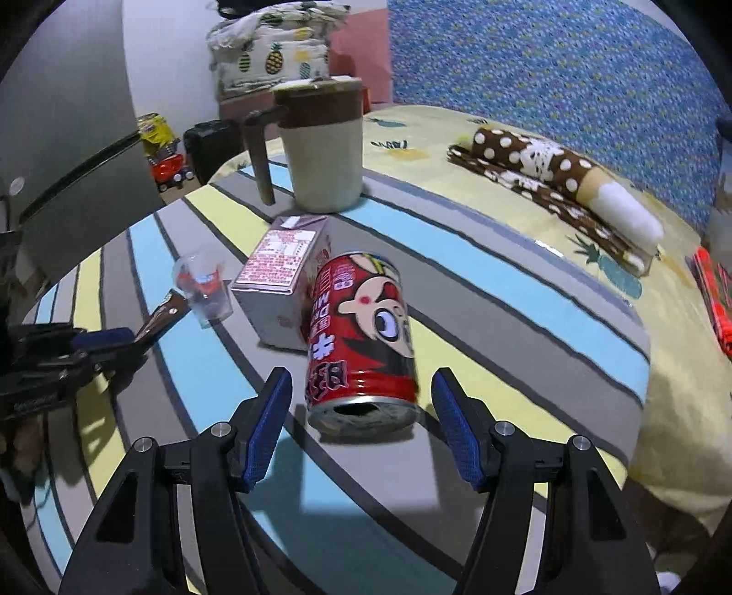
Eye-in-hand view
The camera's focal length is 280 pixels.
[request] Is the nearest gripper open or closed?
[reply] Open
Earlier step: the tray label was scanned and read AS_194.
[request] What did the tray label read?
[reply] AS_194
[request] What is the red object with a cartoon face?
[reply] A drink can
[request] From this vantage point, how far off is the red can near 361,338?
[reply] 11.5 centimeters
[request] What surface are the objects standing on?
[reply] A striped tabletop
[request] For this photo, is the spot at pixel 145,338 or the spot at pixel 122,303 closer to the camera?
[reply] the spot at pixel 145,338
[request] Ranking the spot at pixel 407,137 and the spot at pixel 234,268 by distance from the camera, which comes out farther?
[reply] the spot at pixel 407,137
